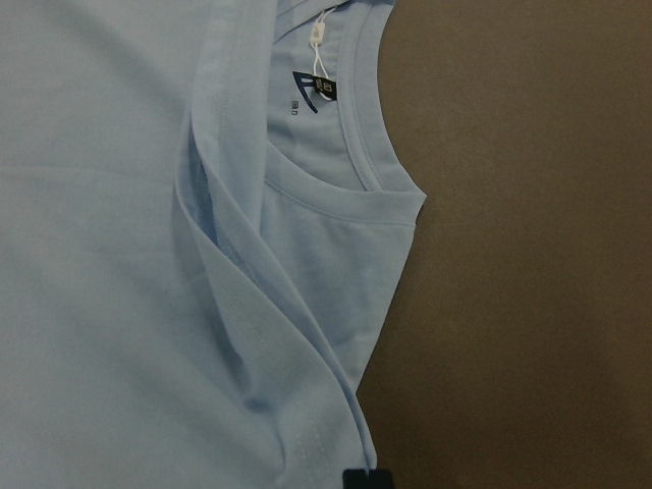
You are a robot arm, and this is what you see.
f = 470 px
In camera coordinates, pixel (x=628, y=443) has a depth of 19.3 cm.
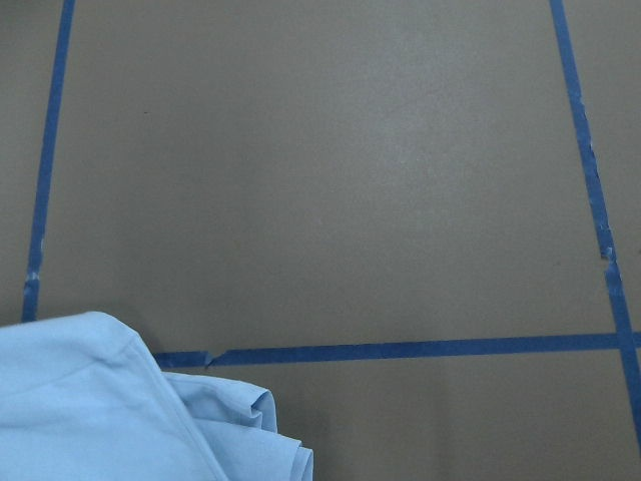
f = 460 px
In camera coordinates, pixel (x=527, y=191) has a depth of 32.6 cm.
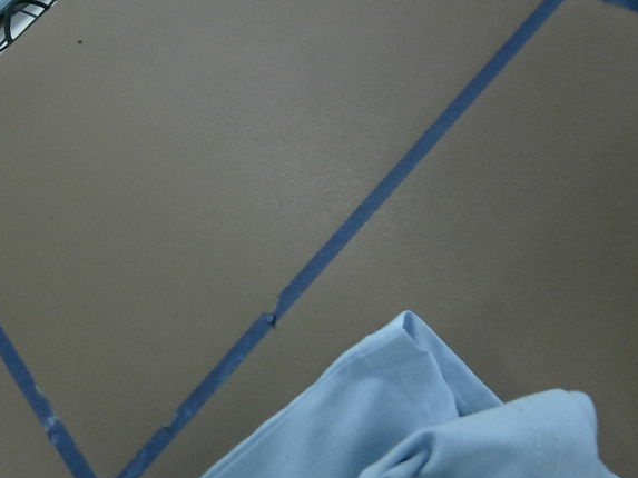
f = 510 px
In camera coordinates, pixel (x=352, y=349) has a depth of 23.5 cm.
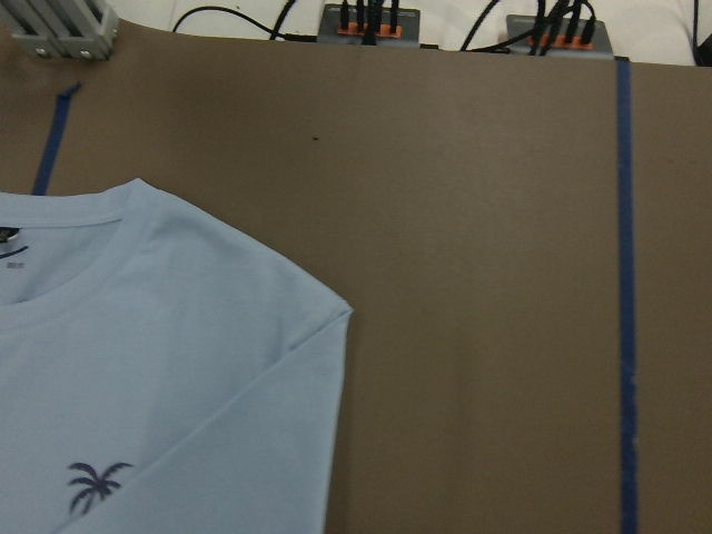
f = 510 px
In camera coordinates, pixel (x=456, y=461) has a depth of 31.9 cm.
